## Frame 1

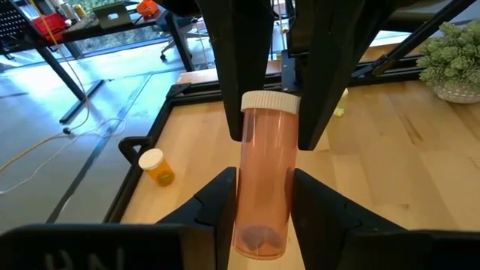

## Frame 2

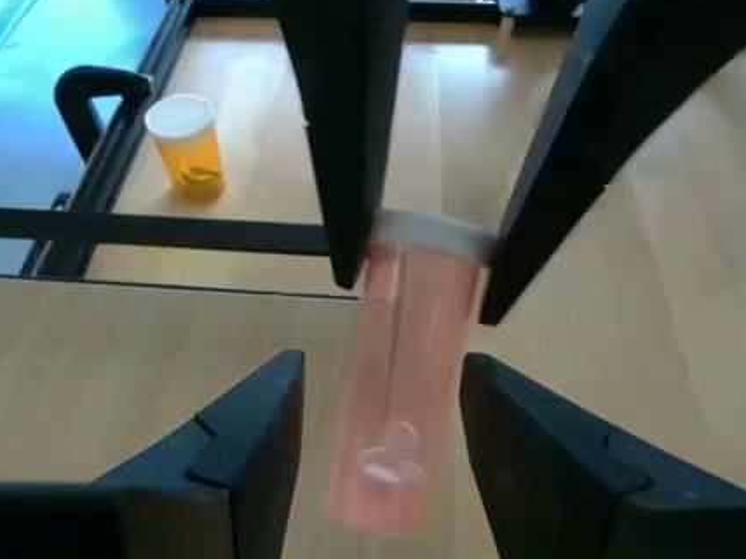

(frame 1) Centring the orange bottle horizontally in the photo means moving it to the right.
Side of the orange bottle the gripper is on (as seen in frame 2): right
